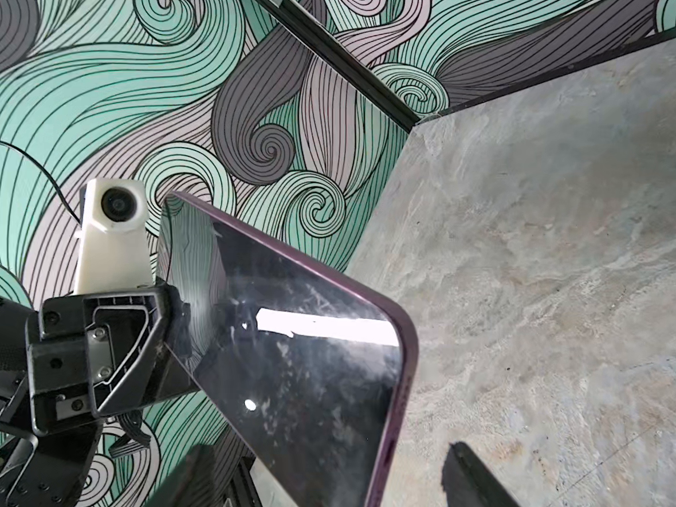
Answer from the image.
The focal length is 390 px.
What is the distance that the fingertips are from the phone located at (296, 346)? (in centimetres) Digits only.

2.9

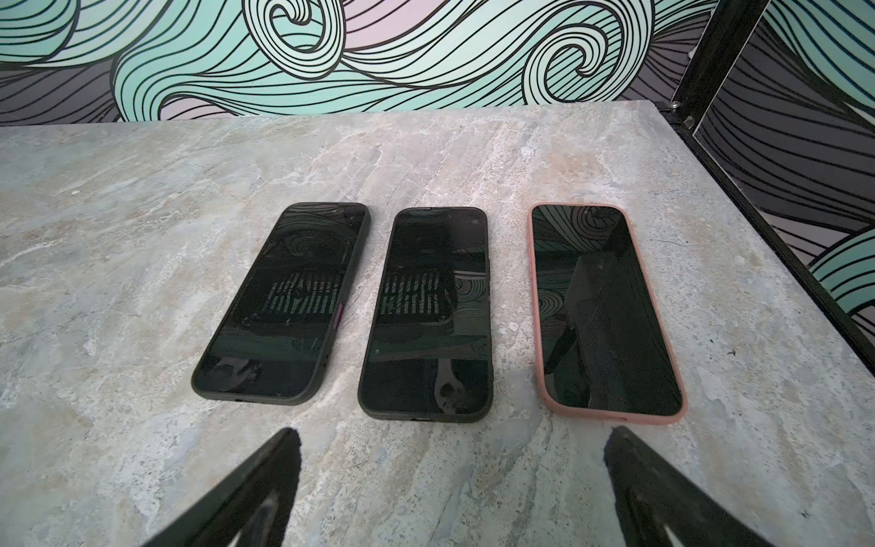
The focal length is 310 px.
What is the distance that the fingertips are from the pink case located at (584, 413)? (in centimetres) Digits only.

9.8

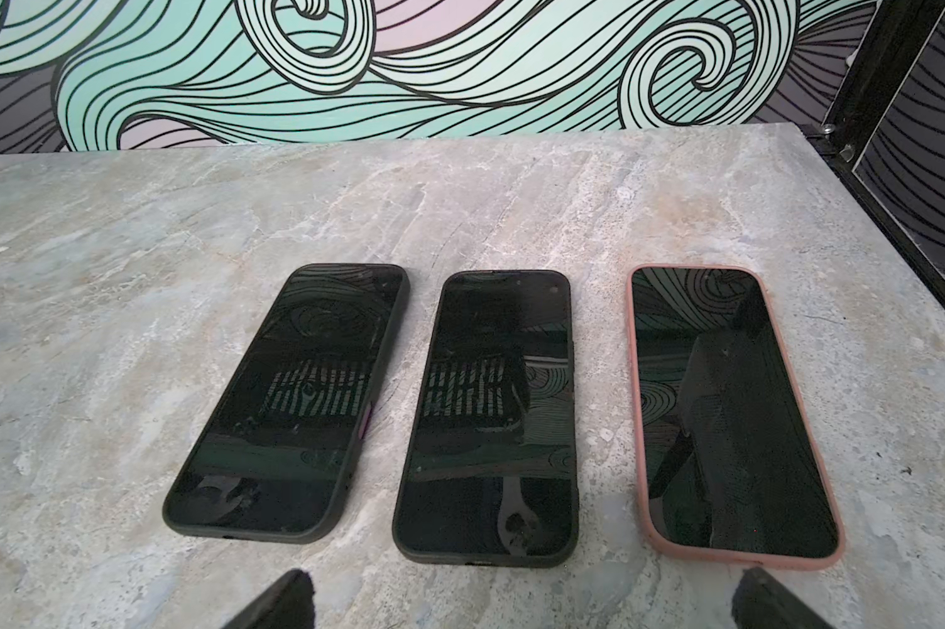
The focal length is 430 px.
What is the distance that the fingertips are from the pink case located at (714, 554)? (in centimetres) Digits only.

10.0

